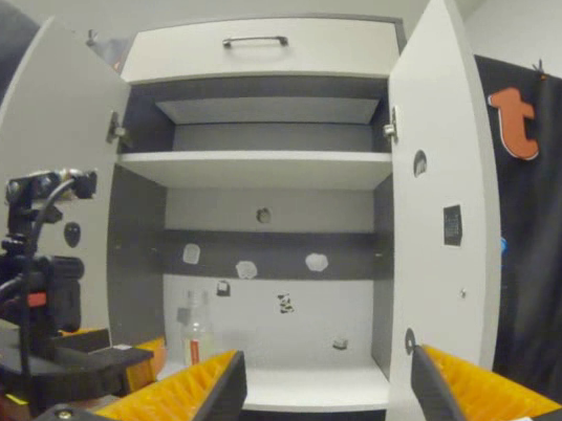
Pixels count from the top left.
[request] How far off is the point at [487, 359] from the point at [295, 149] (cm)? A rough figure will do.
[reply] about 68cm
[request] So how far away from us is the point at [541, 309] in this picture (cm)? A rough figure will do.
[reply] about 77cm
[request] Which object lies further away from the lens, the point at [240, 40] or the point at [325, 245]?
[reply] the point at [325, 245]
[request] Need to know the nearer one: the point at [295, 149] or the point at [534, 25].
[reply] the point at [295, 149]
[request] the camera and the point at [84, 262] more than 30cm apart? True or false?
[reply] true
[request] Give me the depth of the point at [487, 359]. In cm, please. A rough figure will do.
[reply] about 20cm
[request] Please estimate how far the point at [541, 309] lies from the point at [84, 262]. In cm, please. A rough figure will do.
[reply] about 116cm
